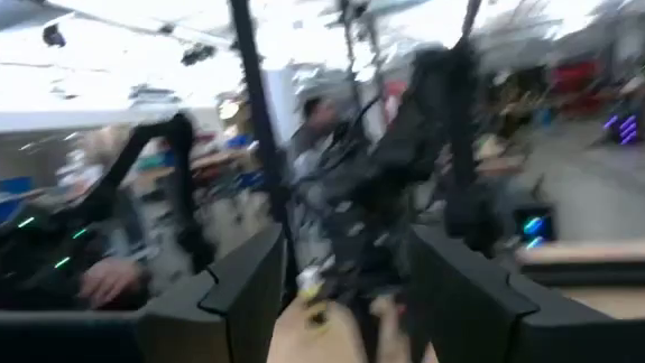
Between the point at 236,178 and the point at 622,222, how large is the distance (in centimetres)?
387.9

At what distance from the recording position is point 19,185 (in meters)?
3.87

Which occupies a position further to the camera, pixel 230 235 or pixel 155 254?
pixel 230 235

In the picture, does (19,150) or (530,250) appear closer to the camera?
(530,250)

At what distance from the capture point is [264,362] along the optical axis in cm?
8.5

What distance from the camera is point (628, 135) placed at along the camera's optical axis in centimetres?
494.5

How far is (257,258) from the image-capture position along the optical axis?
0.262 ft

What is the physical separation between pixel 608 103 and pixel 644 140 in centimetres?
70.2

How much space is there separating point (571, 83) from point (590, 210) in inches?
101.17

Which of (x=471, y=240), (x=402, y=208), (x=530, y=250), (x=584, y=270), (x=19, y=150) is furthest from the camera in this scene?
(x=19, y=150)

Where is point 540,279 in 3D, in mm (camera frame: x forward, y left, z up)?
(594, -352, -159)

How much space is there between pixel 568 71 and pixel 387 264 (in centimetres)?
582.8

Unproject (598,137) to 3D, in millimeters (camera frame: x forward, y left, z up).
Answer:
(5102, -3843, 617)

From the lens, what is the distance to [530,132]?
5172 mm

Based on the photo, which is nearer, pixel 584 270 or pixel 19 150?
pixel 584 270

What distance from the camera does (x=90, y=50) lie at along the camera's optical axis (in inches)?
159.43

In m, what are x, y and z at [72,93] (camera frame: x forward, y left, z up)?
(4.079, 2.867, 1.008)

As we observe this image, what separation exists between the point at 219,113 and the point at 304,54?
1430mm

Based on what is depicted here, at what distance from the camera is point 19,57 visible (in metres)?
3.76

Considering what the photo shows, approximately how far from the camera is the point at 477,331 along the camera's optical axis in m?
0.07

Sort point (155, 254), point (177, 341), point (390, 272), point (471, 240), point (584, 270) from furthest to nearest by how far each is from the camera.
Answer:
point (155, 254) > point (584, 270) > point (471, 240) > point (390, 272) > point (177, 341)

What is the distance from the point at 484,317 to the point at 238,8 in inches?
28.82

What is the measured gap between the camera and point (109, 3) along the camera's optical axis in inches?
142.08
